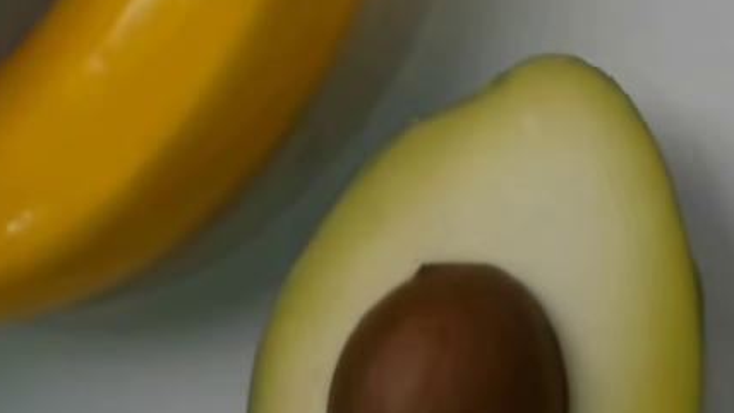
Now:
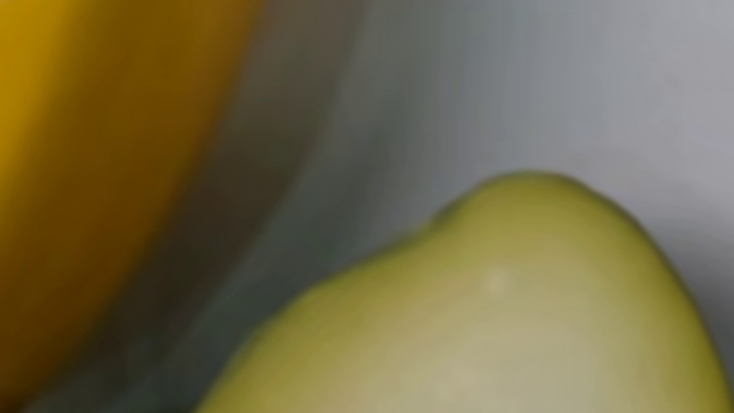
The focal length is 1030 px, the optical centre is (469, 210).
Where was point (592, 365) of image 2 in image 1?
[589, 172]
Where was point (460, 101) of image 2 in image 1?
[506, 28]
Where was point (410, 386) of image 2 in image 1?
[471, 185]
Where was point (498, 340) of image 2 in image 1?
[529, 156]
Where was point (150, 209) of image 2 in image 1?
[307, 68]
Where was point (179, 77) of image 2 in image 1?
out of view
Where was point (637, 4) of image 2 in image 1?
out of view
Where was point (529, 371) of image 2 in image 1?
[548, 175]
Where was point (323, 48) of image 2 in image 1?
out of view
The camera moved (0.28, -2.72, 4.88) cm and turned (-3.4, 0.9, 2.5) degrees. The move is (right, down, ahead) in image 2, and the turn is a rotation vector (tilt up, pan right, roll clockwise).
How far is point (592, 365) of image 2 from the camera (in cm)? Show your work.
Same point in image 1: (589, 172)
Lens distortion: small
Without the rotation = (589, 172) rotated by (3.4, -0.9, -2.5) degrees = (570, 106)
Shift in y = 106 - 365 = -259 px
Pixels from centre = 106 - 210 = -104 px
Depth = (focal length × move down - pixels from centre × move ahead) / shift = (1030 × (-2.72) - (-104) × 4.88) / (-259) = (-2801.6 - (-507.52)) / (-259) = -2294.08 / (-259) = 8.9 cm
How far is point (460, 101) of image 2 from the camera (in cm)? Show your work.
Same point in image 1: (506, 28)
Lens distortion: small
Without the rotation = (506, 28) rotated by (3.4, -0.9, -2.5) degrees = (481, -37)
Shift in y = -37 - 101 = -138 px
Pixels from centre = -37 - 210 = -247 px
Depth = (focal length × move down - pixels from centre × move ahead) / shift = (1030 × (-2.72) - (-247) × 4.88) / (-138) = (-2801.6 - (-1205.36)) / (-138) = -1596.24 / (-138) = 11.6 cm
